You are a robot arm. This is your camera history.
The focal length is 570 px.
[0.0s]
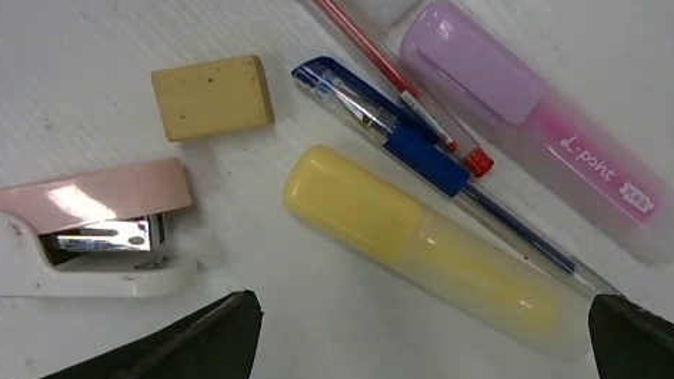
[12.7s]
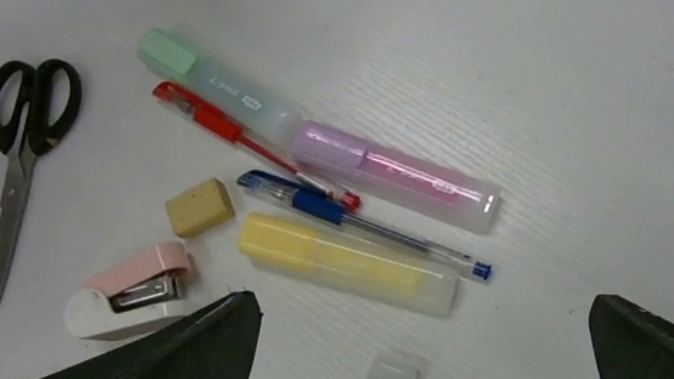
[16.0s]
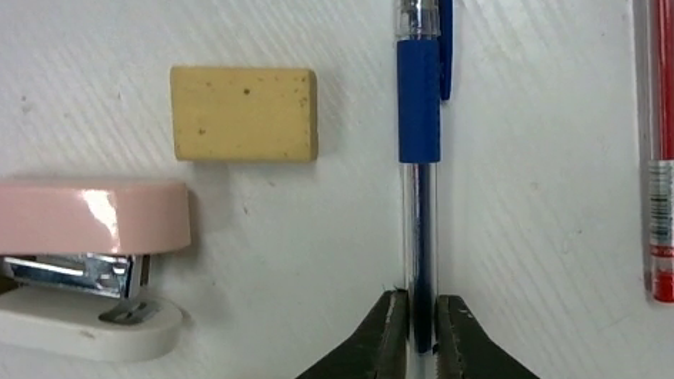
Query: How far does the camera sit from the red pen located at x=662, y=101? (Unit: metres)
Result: Around 0.140 meters.
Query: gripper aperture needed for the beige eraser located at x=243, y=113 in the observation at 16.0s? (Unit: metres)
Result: Around 0.021 meters across.
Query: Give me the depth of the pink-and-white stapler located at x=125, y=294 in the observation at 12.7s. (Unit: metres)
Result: Estimated at 0.294 meters.
